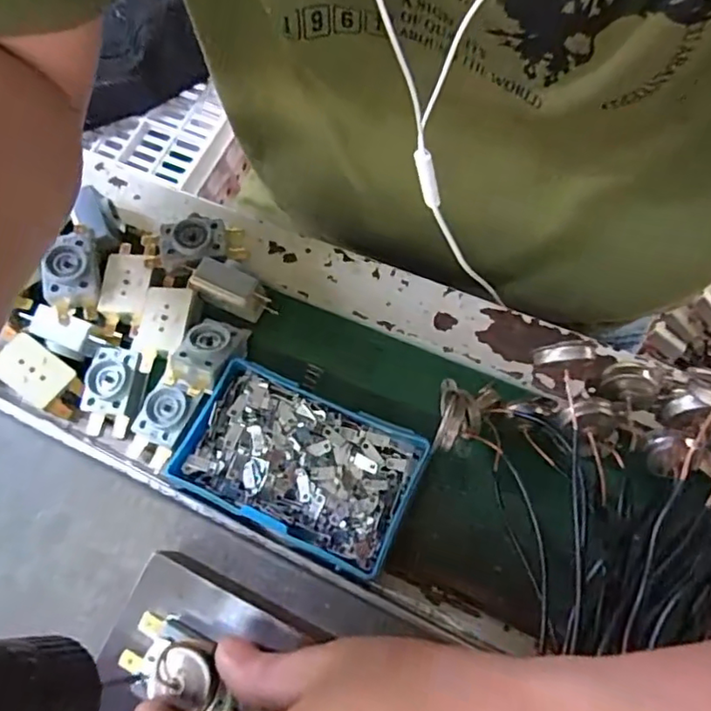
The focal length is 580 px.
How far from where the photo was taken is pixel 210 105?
2.230 ft

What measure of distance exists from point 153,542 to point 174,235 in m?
0.168

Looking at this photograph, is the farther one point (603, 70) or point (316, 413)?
point (316, 413)

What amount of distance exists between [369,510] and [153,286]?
175 mm

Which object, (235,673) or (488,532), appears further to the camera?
(488,532)

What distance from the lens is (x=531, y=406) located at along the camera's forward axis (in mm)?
288

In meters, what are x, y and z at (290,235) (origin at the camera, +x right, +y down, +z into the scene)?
(-0.040, -0.073, 0.355)

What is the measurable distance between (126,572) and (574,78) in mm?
288

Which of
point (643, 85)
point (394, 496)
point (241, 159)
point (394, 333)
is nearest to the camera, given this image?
point (643, 85)

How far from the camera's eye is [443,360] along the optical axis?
333 millimetres

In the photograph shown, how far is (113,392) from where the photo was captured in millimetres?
317

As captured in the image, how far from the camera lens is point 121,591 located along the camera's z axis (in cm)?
26.6

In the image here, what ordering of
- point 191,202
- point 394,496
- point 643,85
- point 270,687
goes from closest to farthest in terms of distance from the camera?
point 270,687 < point 643,85 < point 394,496 < point 191,202

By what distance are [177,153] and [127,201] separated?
1.084 ft

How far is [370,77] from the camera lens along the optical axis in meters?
0.284

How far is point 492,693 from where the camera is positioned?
0.150 metres

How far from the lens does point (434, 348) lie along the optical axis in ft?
1.061

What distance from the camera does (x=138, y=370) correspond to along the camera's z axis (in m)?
0.322

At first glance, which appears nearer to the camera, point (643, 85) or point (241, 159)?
point (643, 85)

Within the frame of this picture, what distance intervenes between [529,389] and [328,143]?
0.176 m

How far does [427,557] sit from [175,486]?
12.9cm

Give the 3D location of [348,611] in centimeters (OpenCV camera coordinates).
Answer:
(-0.3, 11.2, 25.7)

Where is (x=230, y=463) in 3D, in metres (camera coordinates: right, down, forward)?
(-0.064, 0.056, 0.300)
